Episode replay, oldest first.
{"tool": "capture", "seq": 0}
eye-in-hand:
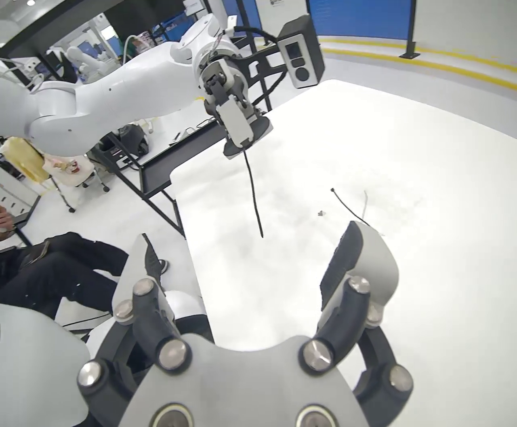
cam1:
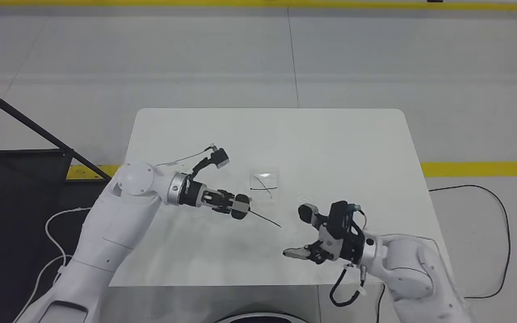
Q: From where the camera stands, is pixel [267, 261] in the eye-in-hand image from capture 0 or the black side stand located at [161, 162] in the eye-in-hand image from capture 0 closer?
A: Closer: pixel [267, 261] in the eye-in-hand image from capture 0
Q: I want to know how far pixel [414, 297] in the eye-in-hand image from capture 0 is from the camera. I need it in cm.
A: Depth: 21.8 centimeters.
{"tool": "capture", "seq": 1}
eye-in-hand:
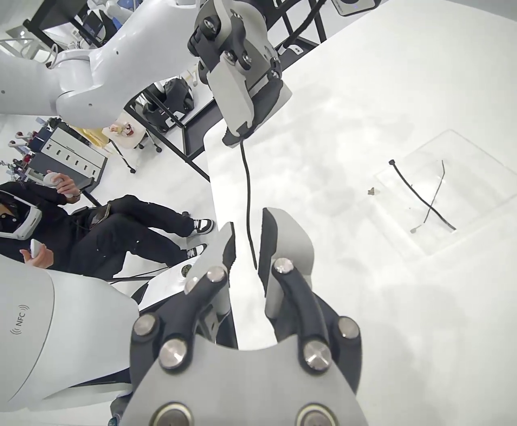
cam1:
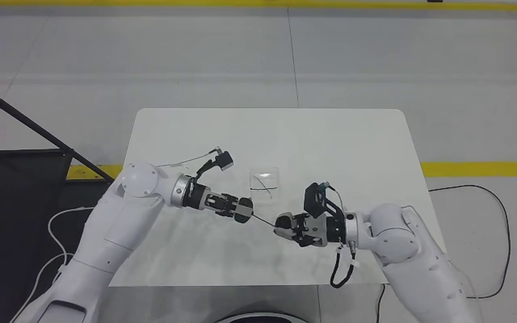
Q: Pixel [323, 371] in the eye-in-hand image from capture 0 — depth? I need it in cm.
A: That's 5.2 centimeters.
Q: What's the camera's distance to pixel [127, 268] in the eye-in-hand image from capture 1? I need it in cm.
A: 140.6 centimeters from the camera.
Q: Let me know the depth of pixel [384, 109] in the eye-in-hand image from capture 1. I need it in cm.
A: 28.7 centimeters.
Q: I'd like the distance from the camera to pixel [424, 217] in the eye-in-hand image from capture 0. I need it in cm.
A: Looks like 26.5 centimeters.
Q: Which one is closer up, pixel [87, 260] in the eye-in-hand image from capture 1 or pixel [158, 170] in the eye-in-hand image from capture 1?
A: It looks like pixel [87, 260] in the eye-in-hand image from capture 1 is nearer.
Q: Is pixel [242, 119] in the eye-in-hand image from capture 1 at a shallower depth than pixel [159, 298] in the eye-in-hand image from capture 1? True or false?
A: true
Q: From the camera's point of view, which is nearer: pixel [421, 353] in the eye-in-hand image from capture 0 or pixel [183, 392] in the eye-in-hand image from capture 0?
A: It's pixel [183, 392] in the eye-in-hand image from capture 0.
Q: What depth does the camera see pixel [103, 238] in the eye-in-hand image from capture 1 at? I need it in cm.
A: I'd say 82.5 centimeters.
